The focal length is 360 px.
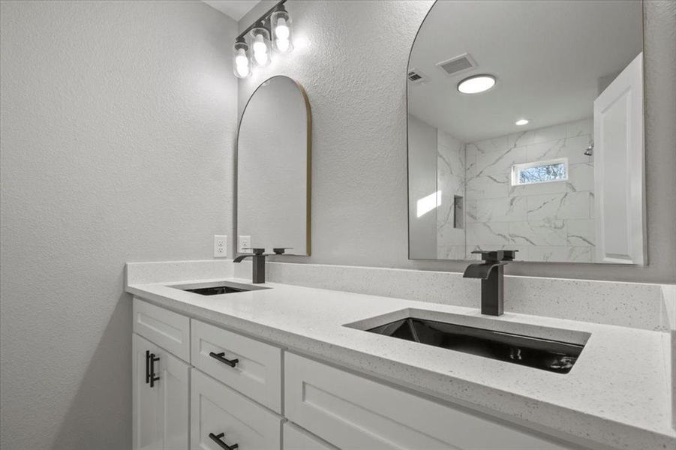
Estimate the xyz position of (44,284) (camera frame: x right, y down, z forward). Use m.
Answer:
(-1.21, 0.25, 1.47)

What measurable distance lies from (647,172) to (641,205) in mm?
77

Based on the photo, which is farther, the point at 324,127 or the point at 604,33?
the point at 324,127

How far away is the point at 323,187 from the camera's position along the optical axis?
1.61 m

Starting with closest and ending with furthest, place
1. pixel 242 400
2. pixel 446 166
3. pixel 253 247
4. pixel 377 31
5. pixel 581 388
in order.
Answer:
pixel 581 388 → pixel 242 400 → pixel 446 166 → pixel 377 31 → pixel 253 247

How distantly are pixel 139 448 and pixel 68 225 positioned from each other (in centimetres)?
103

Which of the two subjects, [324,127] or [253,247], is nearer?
[324,127]

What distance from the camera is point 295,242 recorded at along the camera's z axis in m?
1.69

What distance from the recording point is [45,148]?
1.48 m

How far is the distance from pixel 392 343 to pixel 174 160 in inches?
63.3

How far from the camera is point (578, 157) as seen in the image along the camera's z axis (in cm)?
94

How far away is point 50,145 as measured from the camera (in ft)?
4.91

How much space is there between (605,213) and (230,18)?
2.17m

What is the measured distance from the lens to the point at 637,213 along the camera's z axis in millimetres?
847

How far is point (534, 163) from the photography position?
1016mm

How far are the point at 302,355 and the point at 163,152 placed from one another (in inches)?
57.7

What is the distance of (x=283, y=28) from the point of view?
5.65ft

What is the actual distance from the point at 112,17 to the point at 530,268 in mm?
2057

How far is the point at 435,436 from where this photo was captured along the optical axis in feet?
1.85

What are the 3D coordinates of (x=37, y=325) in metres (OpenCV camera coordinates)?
(-1.22, 0.41, 1.45)

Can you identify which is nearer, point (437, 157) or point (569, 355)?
point (569, 355)

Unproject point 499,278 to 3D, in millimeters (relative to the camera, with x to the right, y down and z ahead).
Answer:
(429, 143, 952)

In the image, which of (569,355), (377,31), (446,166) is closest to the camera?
(569,355)
